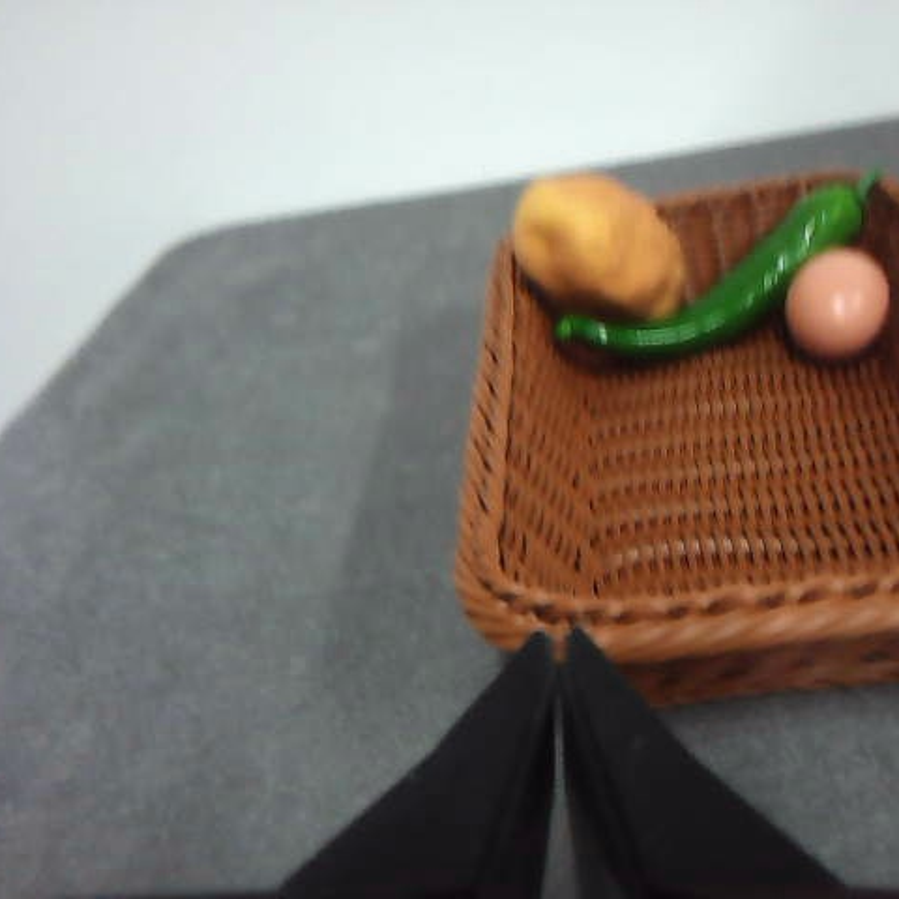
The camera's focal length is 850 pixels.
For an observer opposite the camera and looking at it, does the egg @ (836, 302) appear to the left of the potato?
Yes
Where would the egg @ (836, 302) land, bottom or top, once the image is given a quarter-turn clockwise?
Bottom
